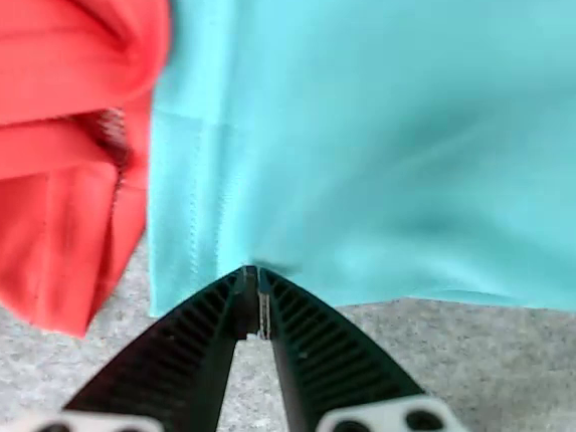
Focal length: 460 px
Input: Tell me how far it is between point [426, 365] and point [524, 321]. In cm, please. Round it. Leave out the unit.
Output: 4
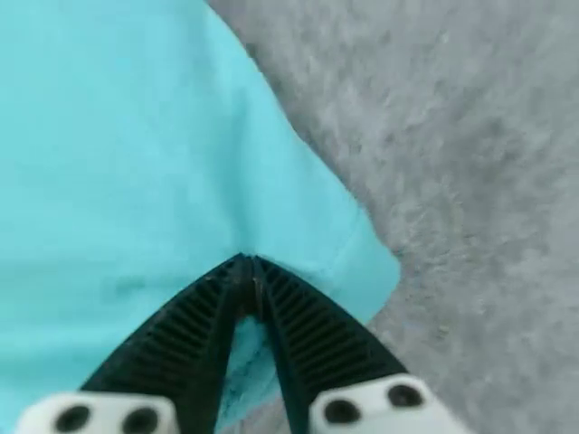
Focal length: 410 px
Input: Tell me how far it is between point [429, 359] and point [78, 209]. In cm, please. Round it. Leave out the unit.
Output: 13
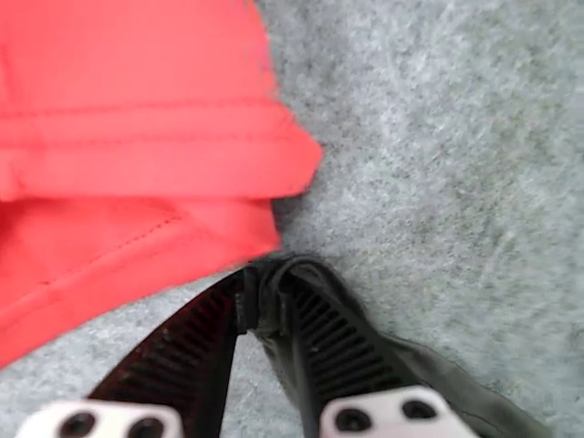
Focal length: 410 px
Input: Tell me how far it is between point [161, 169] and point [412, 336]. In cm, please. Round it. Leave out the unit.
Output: 10
